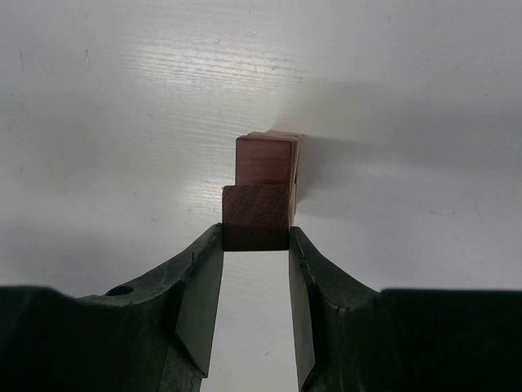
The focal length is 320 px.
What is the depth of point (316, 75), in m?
0.250
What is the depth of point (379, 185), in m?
0.266
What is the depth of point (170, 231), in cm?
30.7
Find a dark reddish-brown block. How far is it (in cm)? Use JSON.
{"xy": [254, 208], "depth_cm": 14.7}
